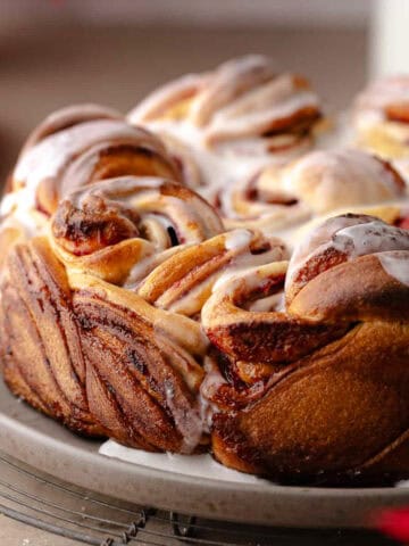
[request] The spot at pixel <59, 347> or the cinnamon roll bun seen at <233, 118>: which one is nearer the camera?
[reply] spot at pixel <59, 347>
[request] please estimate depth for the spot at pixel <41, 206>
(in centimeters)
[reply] 65.4
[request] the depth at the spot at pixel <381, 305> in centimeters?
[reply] 55.2
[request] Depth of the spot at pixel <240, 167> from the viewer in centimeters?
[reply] 72.8
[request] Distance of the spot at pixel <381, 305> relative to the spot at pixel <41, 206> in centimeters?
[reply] 16.4
